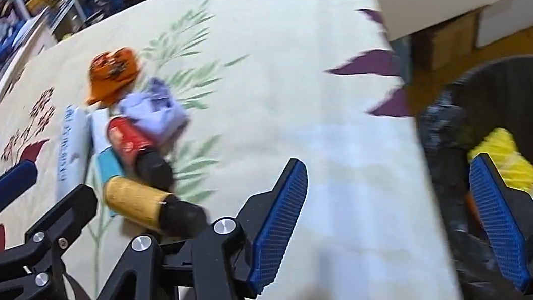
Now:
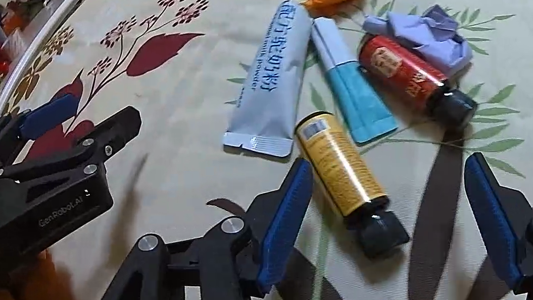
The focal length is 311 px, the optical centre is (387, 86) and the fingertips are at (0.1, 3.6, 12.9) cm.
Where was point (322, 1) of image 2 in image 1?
[96, 96]
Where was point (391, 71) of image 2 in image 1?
[119, 150]
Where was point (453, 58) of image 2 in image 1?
[161, 125]
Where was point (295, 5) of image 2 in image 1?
[74, 107]
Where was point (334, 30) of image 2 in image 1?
[105, 119]
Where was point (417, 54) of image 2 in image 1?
[136, 130]
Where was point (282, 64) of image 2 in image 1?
[66, 159]
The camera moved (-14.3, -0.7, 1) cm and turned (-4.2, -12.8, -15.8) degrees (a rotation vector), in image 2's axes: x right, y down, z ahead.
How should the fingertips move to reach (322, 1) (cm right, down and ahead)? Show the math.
Same point in image 1: (96, 96)
Lens distortion: too large to triangulate
Depth: about 20.6 cm
Right of the camera: about -4.5 cm
Down from the camera: about -5.8 cm
Offset = (right, down, depth) - fingertips = (-4.5, -5.8, 20.6) - (0.1, 3.6, 12.9) = (-4.6, -9.4, 7.7) cm
Would closing now pinch that exact spot? no
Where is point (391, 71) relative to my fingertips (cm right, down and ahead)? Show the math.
Same point in image 1: (119, 150)
Lens distortion: too large to triangulate
Depth: about 16.4 cm
Right of the camera = (x - centre x) * depth / focal length = (391 - 387) * 16.4 / 311 = 0.2 cm
Down from the camera = (y - centre y) * depth / focal length = (71 - 86) * 16.4 / 311 = -0.8 cm
Offset = (right, down, depth) - fingertips = (0.2, -0.8, 16.4) - (0.1, 3.6, 12.9) = (0.1, -4.4, 3.5) cm
Would closing now pinch that exact spot? no
